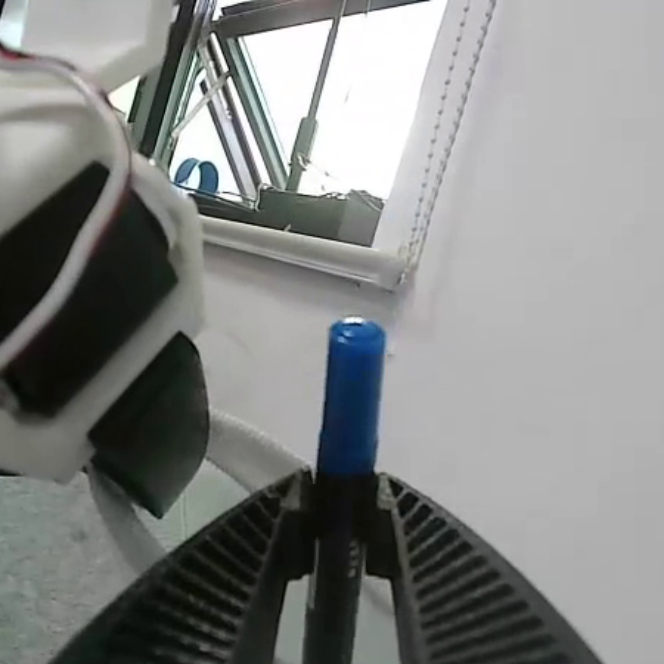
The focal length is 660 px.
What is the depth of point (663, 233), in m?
0.43
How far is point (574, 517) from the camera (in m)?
0.43
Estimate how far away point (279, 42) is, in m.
1.09
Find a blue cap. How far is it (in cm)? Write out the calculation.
Location: (351, 400)
Edge pixels: (324, 395), (380, 400)
Apparent span = sqrt((380 - 324)^2 + (400 - 395)^2) = 56 px
Real span ≈ 1.1 cm
Depth = focal length * real span / apparent span = 660 * 1.1 / 56 = 13.0 cm
